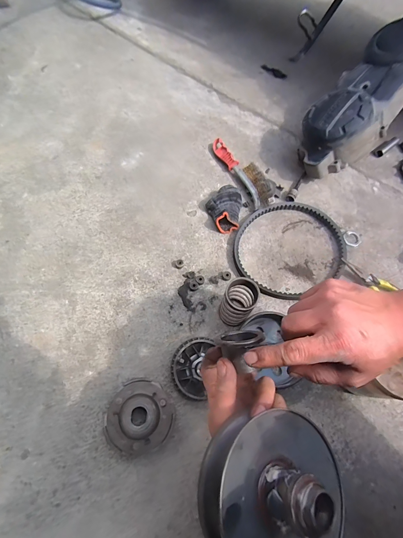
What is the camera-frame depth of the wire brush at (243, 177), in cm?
69.6
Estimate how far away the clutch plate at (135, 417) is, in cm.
47.7
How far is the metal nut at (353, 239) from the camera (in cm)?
65.5
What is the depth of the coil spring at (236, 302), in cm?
53.1
